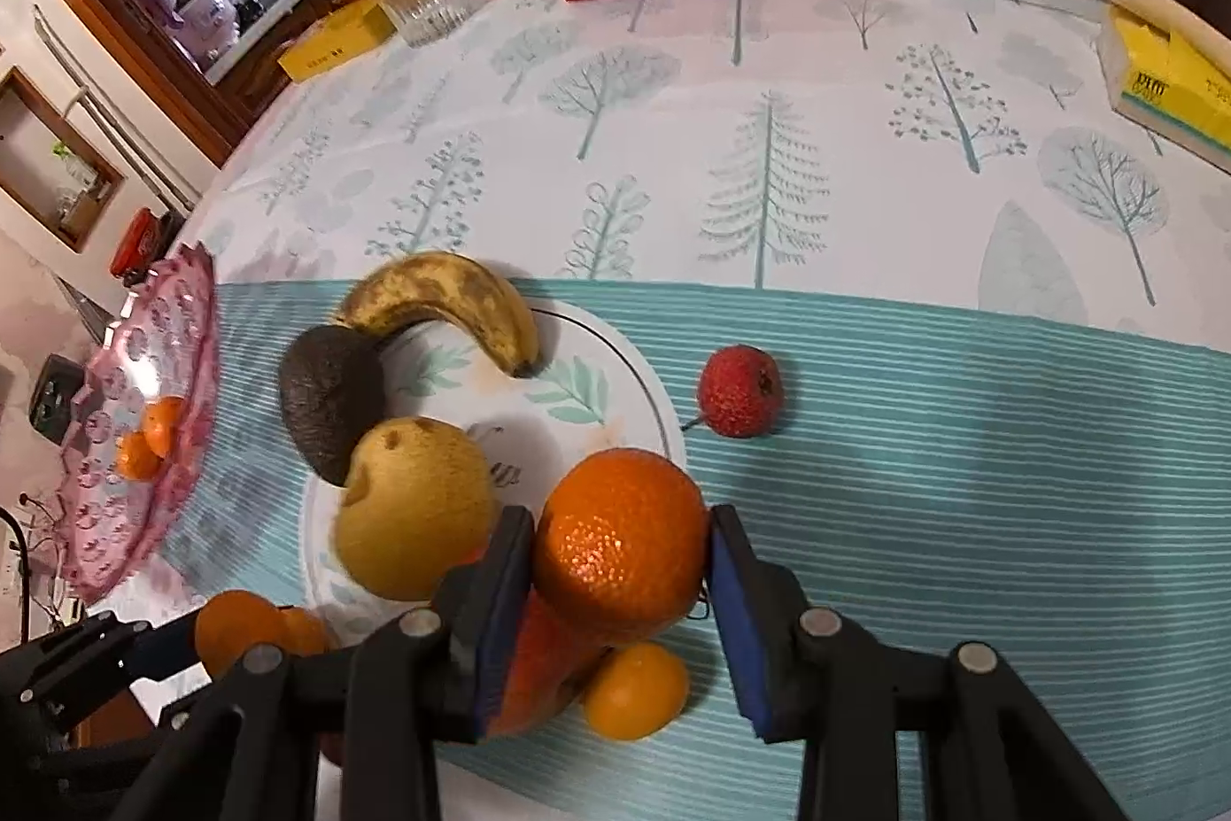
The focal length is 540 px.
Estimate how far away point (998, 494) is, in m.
0.164
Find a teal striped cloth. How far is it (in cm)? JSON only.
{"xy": [1011, 446], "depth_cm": 16.9}
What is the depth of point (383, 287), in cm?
26.3
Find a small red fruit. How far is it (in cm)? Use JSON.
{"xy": [740, 386], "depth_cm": 18.1}
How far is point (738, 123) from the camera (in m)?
0.282
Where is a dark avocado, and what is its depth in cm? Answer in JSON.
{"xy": [328, 378], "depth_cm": 22.2}
